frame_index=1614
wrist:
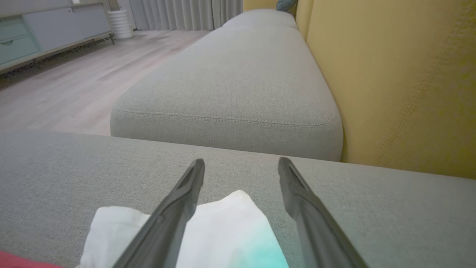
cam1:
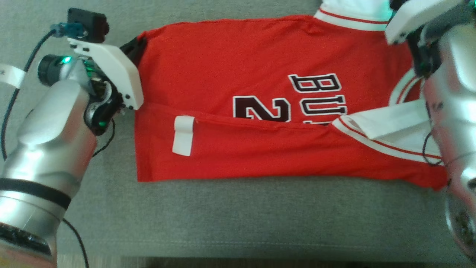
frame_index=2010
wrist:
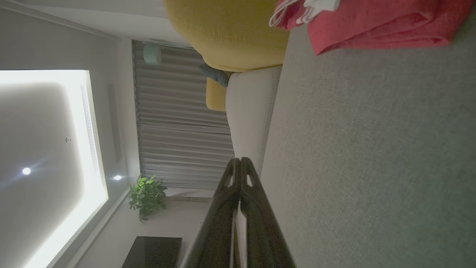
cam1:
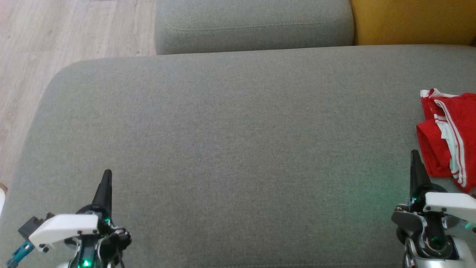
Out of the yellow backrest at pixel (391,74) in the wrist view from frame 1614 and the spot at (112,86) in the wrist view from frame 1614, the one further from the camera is the spot at (112,86) in the wrist view from frame 1614.
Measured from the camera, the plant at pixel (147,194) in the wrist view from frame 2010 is 330 centimetres away.
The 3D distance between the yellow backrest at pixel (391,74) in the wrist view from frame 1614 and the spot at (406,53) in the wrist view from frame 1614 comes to 4 centimetres.
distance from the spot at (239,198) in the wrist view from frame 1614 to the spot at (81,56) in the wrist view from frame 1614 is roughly 282 centimetres
